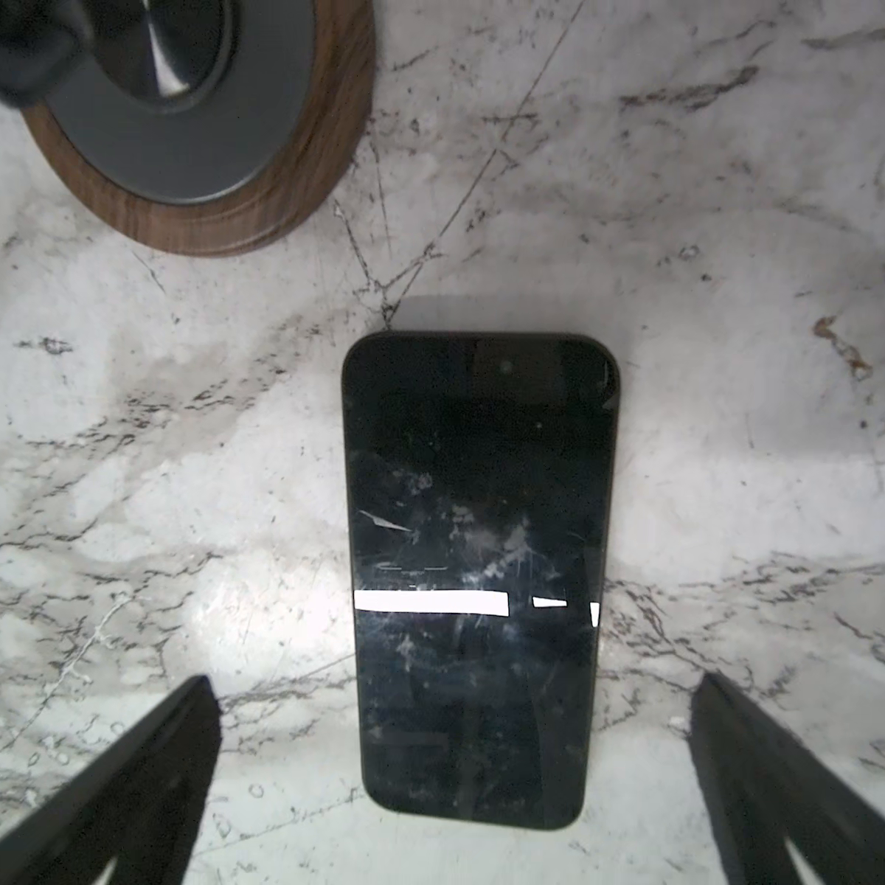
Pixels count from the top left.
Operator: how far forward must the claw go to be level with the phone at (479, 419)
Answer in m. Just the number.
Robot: 0.052
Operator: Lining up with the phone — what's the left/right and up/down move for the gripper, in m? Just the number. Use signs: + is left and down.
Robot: [-0.009, -0.031]
